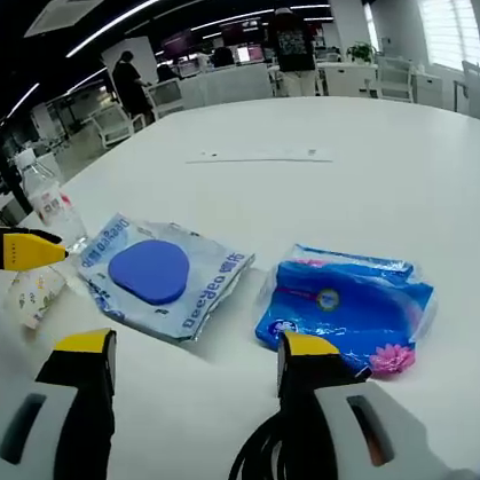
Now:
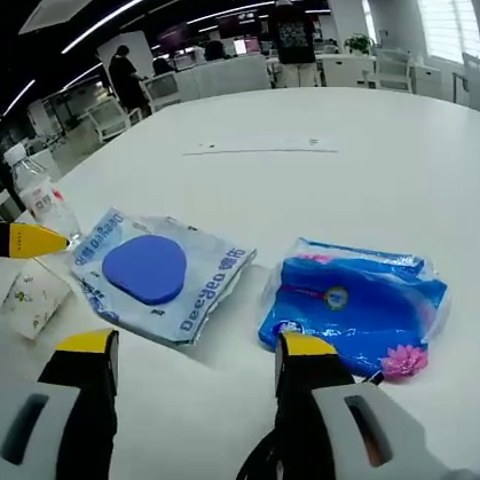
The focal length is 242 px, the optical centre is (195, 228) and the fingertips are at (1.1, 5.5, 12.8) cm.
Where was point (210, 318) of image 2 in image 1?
[211, 317]
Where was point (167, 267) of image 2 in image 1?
[171, 270]
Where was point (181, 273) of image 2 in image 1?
[184, 275]
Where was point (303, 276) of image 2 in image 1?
[297, 279]
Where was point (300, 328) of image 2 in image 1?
[294, 326]
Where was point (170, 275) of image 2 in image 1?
[173, 277]
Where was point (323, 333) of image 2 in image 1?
[316, 332]
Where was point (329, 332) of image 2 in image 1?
[321, 331]
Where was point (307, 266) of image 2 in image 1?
[302, 269]
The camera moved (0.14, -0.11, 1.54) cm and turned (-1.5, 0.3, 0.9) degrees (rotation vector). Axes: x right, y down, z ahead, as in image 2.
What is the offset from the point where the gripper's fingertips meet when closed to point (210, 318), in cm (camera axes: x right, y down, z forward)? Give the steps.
In image 1: (211, 317)
Lens distortion: small
Corrected for the turn = (211, 317) rotated by (1.5, -0.3, -0.9) degrees = (211, 310)
Shift in y = 310 - 318 = -8 px, too small to triangulate
Estimated depth ≈ 18.7 cm
Right of the camera ≈ 1.2 cm
Down from the camera ≈ 7.4 cm
Offset = (right, down, depth) - fingertips = (1.2, 7.4, 18.7) - (1.1, 5.5, 12.8) = (0.1, 1.9, 5.9) cm
Between the fingers? no
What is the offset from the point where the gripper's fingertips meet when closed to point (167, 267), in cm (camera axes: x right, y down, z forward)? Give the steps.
In image 1: (171, 270)
Lens distortion: small
Corrected for the turn = (171, 270) rotated by (1.5, -0.3, -0.9) degrees = (170, 264)
Shift in x = 170 - 167 = 3 px, too small to triangulate
Estimated depth ≈ 23.1 cm
Right of the camera = (x - centre x) × depth / focal length = (167 - 195) × 23.1 / 242 = -2.7 cm
Down from the camera = (y - centre y) × depth / focal length = (267 - 228) × 23.1 / 242 = 3.7 cm
Offset = (right, down, depth) - fingertips = (-2.7, 3.7, 23.1) - (1.1, 5.5, 12.8) = (-3.8, -1.8, 10.3) cm
Between the fingers? no
